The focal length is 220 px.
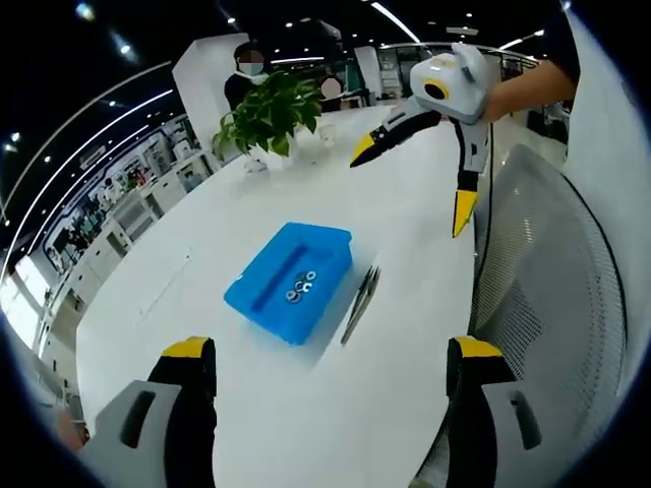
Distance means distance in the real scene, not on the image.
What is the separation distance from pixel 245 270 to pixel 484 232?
0.397 m

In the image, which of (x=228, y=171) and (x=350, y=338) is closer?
(x=350, y=338)

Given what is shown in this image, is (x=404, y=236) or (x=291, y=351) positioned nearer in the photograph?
(x=291, y=351)

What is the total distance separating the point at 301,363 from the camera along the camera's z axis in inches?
8.94

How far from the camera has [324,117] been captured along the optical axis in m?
1.433

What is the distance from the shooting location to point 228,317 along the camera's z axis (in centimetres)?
30.1

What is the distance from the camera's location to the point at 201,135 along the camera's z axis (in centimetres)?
281.9

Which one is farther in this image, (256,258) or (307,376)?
(256,258)

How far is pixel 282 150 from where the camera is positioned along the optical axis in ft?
1.994

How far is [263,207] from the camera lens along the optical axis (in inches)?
21.11

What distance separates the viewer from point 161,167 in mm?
2270

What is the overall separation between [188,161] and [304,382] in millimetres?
3130

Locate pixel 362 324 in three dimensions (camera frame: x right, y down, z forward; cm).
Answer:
(4.0, 9.8, 24.8)

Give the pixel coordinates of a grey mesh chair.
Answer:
(549, 264)

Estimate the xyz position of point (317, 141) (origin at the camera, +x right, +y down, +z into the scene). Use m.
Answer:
(-0.053, -0.464, 0.887)

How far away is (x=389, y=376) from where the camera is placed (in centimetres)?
19.2

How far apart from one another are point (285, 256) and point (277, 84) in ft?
1.861

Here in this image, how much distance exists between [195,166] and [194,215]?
307.5 cm
